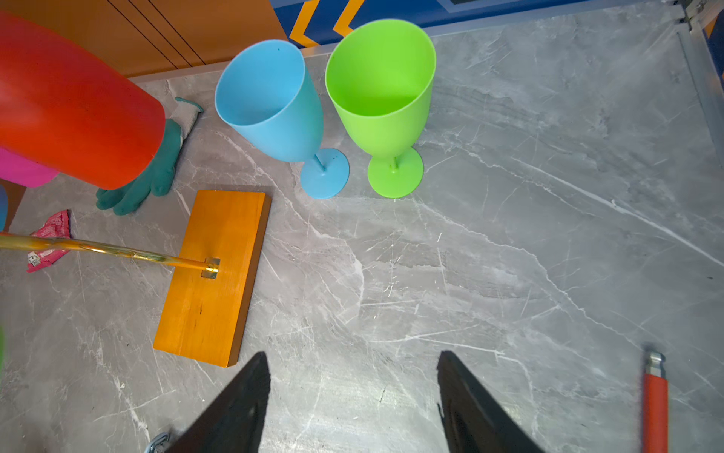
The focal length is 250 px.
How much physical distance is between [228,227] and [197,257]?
2.31 inches

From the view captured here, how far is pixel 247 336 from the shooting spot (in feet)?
1.08

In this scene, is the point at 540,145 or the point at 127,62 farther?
the point at 127,62

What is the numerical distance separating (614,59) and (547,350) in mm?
339

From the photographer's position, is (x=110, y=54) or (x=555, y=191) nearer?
(x=555, y=191)

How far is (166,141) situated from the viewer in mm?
439

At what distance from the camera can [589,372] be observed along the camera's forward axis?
0.24 meters

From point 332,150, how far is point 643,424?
1.369 ft

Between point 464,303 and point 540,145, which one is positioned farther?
point 540,145

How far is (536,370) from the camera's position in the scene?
0.25 metres

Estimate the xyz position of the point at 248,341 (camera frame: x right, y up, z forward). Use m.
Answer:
(-0.136, -0.148, 0.329)

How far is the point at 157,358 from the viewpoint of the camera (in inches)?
13.93

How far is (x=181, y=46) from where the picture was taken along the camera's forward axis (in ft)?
1.64

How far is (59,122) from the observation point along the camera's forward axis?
0.493ft

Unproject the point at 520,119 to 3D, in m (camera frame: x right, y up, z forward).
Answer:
(0.212, 0.119, 0.322)

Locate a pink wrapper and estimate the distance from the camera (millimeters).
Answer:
(57, 224), 462 millimeters

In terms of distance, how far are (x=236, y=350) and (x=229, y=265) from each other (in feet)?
0.33

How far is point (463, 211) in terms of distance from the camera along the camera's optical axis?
12.13 inches
